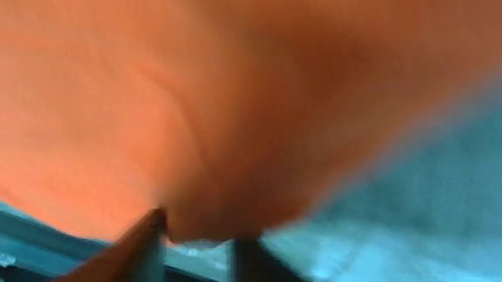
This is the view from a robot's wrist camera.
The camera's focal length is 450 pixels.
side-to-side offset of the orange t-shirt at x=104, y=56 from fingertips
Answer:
1.9cm left
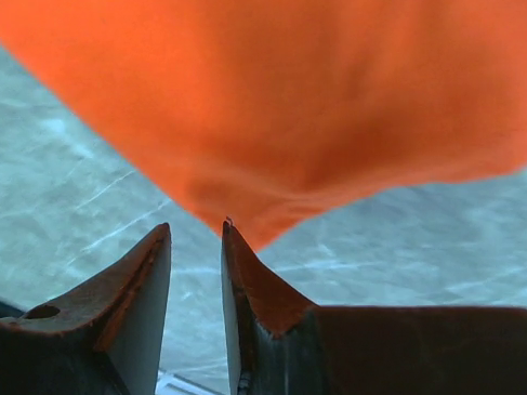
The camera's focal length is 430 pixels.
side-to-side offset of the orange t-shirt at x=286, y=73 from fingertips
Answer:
2.9cm right
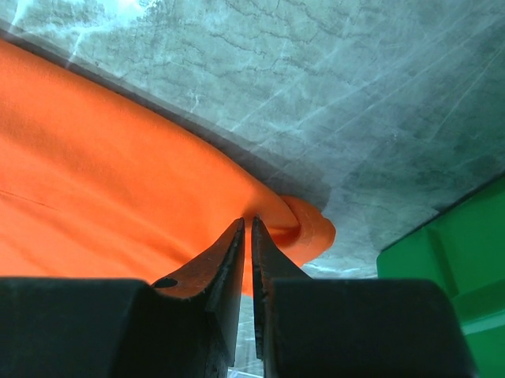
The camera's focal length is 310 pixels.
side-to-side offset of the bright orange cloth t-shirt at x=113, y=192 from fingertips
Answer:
7.0cm left
